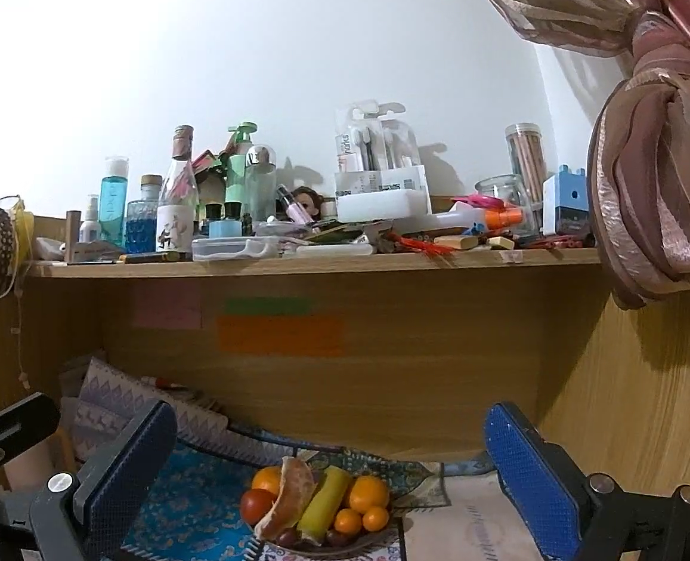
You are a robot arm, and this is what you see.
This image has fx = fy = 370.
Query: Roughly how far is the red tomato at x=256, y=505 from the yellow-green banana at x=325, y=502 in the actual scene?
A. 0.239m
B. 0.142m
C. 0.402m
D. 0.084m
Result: D
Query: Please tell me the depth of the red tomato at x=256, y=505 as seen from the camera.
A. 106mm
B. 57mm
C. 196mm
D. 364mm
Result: D
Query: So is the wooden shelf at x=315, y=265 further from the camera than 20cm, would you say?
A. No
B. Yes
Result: B
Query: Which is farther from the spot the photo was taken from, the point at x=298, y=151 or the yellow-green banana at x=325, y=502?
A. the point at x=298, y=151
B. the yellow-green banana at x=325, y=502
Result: A
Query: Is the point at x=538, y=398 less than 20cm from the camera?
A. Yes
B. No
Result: B
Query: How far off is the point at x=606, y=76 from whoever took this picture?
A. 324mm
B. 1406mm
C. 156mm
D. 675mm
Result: A
